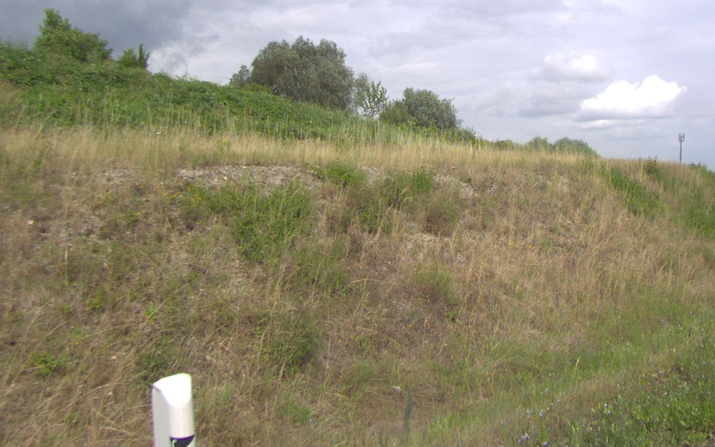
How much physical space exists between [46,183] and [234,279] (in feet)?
7.78

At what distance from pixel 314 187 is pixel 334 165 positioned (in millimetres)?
717

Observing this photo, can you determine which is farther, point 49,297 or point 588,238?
point 588,238

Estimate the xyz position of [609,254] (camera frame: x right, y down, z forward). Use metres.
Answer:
(4.87, 0.58, 10.03)

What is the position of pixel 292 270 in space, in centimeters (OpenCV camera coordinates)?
(-71, 50, 619)

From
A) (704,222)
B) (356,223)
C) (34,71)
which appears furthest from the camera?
(34,71)

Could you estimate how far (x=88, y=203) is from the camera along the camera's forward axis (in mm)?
6211

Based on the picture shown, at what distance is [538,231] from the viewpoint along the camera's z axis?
9.37 meters

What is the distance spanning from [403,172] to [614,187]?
7.90 metres

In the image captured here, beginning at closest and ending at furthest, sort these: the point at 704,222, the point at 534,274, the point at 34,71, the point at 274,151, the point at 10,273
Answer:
the point at 10,273 → the point at 534,274 → the point at 274,151 → the point at 704,222 → the point at 34,71

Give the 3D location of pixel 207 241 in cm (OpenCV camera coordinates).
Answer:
(-163, 19, 619)

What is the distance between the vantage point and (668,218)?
44.8 ft

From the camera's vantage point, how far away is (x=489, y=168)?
11661 millimetres

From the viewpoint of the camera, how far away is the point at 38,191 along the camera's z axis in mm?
6124

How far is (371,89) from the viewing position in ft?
192

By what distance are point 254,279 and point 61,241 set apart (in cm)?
180

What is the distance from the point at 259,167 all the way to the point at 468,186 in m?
4.15

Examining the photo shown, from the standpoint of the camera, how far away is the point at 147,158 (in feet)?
24.4

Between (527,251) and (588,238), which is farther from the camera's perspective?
(588,238)

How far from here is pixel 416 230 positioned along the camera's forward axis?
798 cm

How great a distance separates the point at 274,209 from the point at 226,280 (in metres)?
1.27

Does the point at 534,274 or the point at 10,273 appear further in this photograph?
the point at 534,274

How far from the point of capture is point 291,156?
918 cm
